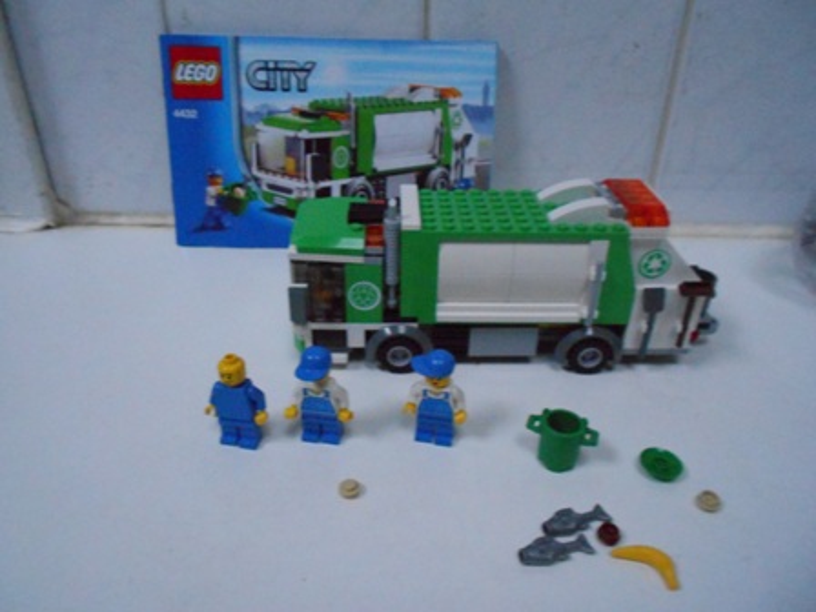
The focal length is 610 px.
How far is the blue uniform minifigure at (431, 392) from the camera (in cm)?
24.4
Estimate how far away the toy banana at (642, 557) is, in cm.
20.3
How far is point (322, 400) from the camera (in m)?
0.235
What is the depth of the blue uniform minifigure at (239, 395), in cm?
24.3
